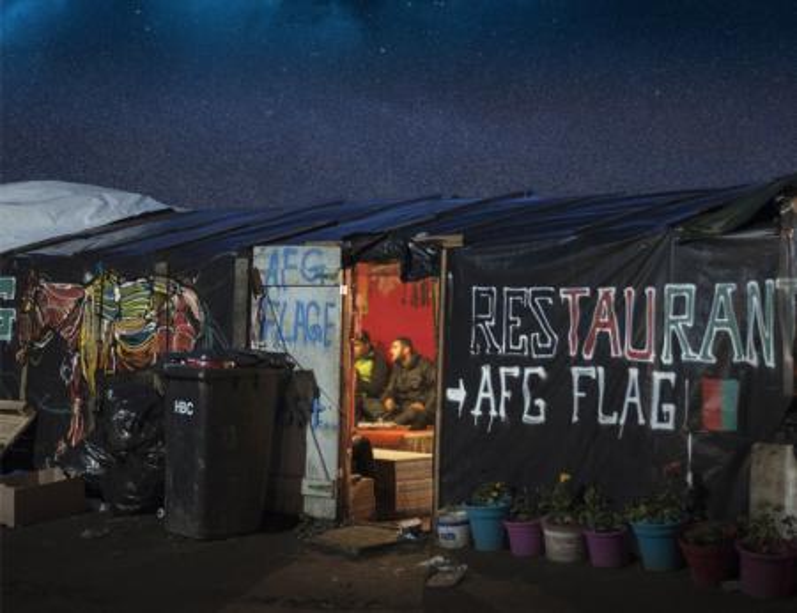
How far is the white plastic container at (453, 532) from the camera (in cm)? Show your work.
Opposite edges: (453, 509), (453, 550)
True size ≈ 33.4 cm
Size in the image = 550 − 509 = 41 px
Focal length ≈ 1080 px
Depth = focal length × true size / size in the image = 1080 × 33.4 / 41 = 879.8 cm
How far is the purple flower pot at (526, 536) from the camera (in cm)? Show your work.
Opposite edges: (507, 538), (543, 538)
True size ≈ 28.3 cm
Size in the image = 543 − 507 = 36 px
Depth = focal length × true size / size in the image = 1080 × 28.3 / 36 = 849.0 cm
